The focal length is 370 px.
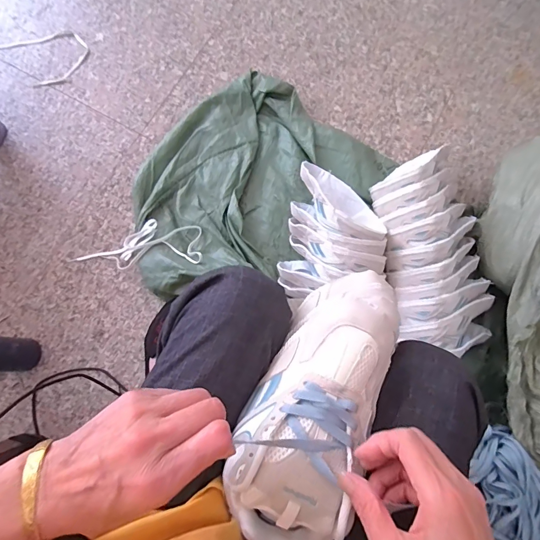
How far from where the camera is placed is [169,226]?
80.5cm

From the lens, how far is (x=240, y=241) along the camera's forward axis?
0.79 metres

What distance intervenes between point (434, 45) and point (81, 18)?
92.6cm

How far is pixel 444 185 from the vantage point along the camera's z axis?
0.76m

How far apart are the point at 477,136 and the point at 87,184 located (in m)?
0.94

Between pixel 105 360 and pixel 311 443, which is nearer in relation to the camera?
pixel 311 443

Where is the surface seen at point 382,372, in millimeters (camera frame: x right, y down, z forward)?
(104, 94, 339)

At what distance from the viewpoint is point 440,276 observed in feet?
2.24

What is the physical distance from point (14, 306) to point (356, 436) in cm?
76.0

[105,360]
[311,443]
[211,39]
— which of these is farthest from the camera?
[211,39]

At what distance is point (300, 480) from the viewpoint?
292 millimetres

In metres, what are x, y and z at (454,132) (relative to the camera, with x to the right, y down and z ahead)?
(0.455, -0.340, 0.907)

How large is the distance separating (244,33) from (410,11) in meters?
0.45

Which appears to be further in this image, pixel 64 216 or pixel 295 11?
pixel 295 11

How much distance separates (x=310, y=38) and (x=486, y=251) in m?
0.69

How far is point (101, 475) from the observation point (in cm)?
22.3

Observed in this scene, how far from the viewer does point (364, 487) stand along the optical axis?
0.880 ft

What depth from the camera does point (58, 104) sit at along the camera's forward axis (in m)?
0.89

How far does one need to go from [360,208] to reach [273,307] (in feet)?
1.57

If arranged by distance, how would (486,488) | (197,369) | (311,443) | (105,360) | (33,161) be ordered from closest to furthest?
1. (311,443)
2. (197,369)
3. (486,488)
4. (105,360)
5. (33,161)

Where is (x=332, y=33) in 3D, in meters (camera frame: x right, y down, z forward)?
(0.164, -0.622, 0.967)

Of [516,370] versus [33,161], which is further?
[33,161]

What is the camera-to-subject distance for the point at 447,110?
920mm
